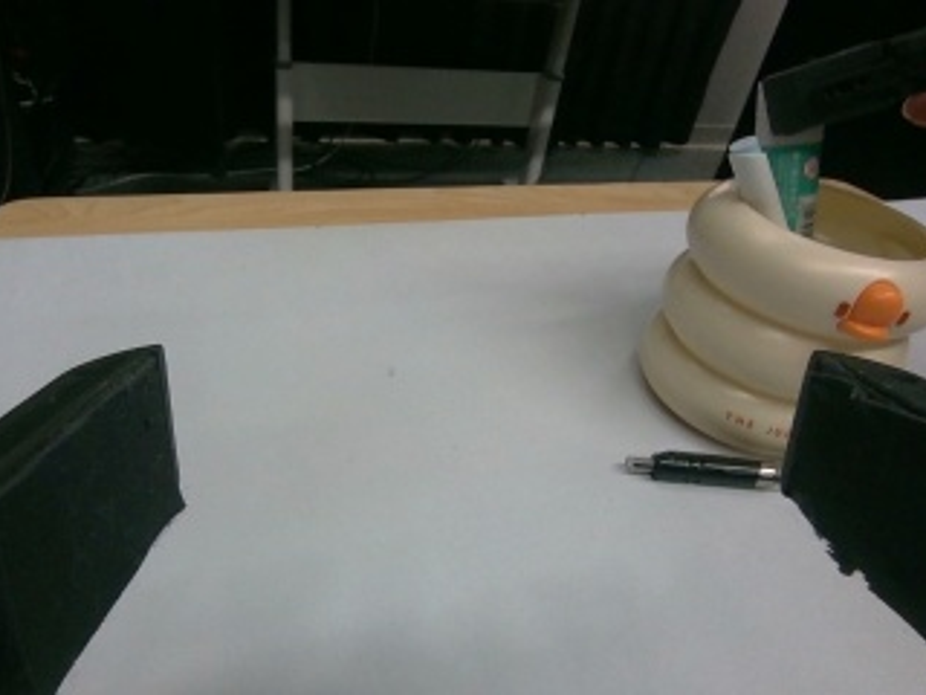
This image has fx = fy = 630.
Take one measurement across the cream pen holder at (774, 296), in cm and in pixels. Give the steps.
True size ≈ 13.0 cm
Edge pixels: (727, 444), (854, 190)
Size in pixels = √((854 - 727)² + (444 - 190)²) = 284 px
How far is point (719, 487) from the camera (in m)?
0.262
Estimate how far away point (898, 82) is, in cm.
22.9
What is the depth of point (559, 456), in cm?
26.7
